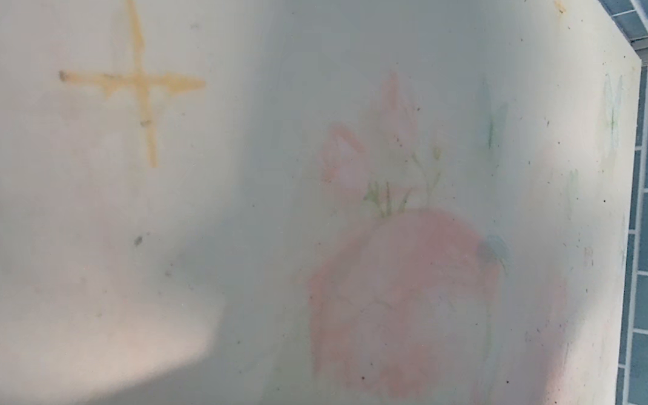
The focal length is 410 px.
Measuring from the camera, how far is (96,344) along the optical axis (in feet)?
0.233

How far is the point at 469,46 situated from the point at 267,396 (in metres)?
0.171

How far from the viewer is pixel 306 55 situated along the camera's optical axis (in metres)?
0.118

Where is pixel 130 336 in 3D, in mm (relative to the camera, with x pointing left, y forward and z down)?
(39, 76, 26)

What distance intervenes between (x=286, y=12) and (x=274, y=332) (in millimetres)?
80

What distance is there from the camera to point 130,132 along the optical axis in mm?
78

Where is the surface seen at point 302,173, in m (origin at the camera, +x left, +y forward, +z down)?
(0.007, 0.116, -0.007)

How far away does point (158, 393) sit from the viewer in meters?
0.080

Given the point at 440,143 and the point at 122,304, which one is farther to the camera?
the point at 440,143

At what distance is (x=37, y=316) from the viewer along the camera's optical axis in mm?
64

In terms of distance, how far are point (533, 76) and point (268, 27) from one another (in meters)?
0.229

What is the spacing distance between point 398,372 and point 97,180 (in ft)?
0.426

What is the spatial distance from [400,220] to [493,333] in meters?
0.121

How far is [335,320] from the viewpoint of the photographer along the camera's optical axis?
128 mm

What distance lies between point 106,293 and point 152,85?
4.0cm

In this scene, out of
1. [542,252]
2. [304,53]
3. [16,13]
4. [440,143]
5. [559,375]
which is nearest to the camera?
[16,13]

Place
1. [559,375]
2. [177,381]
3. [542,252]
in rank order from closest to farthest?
1. [177,381]
2. [542,252]
3. [559,375]

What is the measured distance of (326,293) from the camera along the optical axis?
12.4 cm

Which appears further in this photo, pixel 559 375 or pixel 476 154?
pixel 559 375

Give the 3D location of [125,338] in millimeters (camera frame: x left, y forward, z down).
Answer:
(40, 76, 26)

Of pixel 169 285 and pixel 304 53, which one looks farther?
pixel 304 53

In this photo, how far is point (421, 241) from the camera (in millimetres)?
171

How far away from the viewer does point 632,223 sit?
28.32 inches
